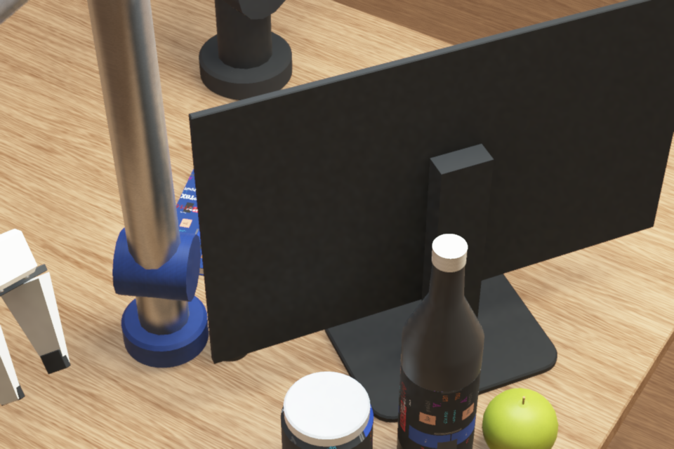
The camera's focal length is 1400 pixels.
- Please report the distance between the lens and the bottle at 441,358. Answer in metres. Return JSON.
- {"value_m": 1.27}
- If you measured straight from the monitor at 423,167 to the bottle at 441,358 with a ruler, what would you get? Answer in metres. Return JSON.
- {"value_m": 0.19}
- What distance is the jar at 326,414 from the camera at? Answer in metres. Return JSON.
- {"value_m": 1.32}
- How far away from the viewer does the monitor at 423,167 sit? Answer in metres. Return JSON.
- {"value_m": 1.34}
